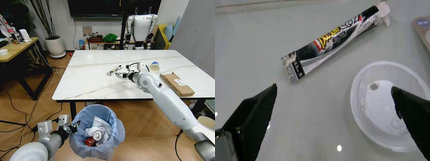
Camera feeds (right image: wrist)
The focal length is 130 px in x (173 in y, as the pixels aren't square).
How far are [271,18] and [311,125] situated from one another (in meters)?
0.25

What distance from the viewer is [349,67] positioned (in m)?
0.21

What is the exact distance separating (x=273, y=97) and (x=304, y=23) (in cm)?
21.7

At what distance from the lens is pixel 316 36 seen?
0.27m

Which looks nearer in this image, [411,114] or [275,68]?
[411,114]

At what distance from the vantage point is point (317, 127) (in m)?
0.17

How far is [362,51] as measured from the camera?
0.23 m

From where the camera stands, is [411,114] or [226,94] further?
[226,94]

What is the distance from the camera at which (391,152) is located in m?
0.15

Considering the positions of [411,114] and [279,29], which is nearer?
[411,114]

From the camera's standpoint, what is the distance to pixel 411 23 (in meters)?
0.25

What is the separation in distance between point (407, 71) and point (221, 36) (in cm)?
39.7

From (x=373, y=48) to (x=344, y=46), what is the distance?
0.159ft

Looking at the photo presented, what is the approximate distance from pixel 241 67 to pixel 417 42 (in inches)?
12.53

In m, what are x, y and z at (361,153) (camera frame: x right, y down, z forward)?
(0.045, 0.063, 0.151)

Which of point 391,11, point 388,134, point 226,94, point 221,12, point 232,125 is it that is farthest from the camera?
point 221,12

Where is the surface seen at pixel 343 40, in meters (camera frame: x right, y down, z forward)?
(0.035, -0.049, 0.219)

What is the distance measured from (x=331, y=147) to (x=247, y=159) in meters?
0.11

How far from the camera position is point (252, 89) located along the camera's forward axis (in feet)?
0.73

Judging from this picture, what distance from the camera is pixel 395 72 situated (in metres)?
0.19

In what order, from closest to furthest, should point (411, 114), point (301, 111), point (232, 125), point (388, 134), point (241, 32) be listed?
1. point (232, 125)
2. point (411, 114)
3. point (388, 134)
4. point (301, 111)
5. point (241, 32)

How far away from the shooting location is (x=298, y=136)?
0.17 meters

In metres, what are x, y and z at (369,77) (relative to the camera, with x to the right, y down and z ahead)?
(0.065, -0.003, 0.187)
